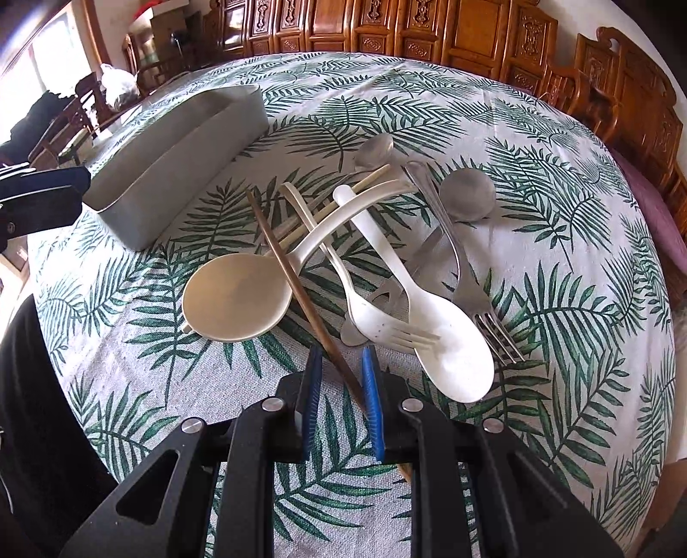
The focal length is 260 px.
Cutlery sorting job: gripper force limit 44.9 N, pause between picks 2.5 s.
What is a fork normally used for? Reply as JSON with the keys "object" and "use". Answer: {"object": "fork", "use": "picking up and eating food"}
In this image, which is closer: the point at column 167, row 123 or the piled spoons located at column 434, row 326? Answer: the piled spoons located at column 434, row 326
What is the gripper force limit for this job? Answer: The gripper force limit is 44.9 N.
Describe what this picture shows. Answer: A gripper is positioned over a heap of spoons, forks and chopsticks on a leaf-patterned tablecloth, with a grey open container to the left and carved wooden furniture behind.
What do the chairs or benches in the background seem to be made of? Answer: Carved, varnished wood
how far is it the point at column 167, row 123 to the point at column 208, row 370
Use metres. Roughly is fine. Answer: around 0.30 metres
In three-dimensional space, how far apart are the brown chopstick located at column 296, row 283 and the piled spoons located at column 434, row 326? Use metres. Roughly is fine. Answer: around 0.08 metres
